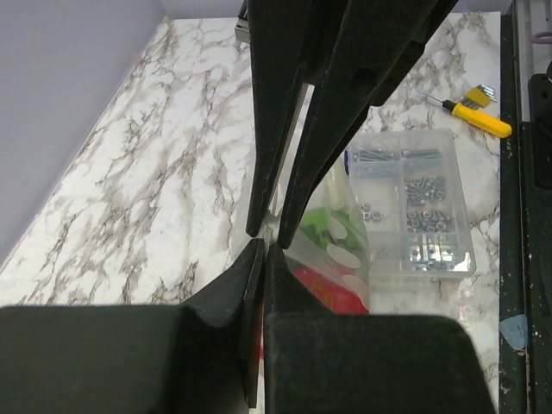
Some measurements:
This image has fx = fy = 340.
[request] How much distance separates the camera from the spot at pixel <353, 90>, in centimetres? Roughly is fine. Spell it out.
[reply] Ten centimetres.
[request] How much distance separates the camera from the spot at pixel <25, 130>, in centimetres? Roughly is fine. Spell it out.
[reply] Fifty-six centimetres.
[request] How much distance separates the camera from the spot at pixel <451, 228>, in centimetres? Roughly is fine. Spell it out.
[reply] Forty-one centimetres.
